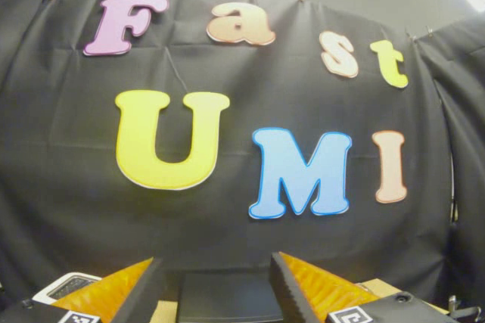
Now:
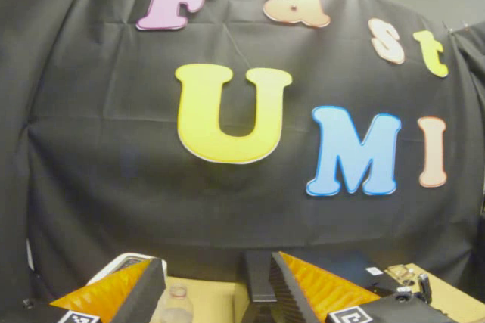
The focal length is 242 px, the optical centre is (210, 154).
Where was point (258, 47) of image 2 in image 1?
[198, 69]
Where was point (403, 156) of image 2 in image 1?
[355, 173]
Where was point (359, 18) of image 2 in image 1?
[309, 32]
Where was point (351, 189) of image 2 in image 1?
[298, 211]
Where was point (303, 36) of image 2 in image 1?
[245, 56]
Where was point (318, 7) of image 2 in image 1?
[265, 23]
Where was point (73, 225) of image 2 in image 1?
[28, 246]
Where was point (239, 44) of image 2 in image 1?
[179, 67]
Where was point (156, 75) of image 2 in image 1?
[98, 101]
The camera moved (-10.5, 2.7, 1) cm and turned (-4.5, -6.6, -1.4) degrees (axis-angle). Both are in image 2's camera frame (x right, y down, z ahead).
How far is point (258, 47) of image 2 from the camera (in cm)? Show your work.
In image 1: (198, 69)
Lens distortion: too large to triangulate
Estimated depth ≈ 71.7 cm
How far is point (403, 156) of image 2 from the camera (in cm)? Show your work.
In image 1: (355, 173)
Lens distortion: too large to triangulate
Estimated depth ≈ 66.8 cm
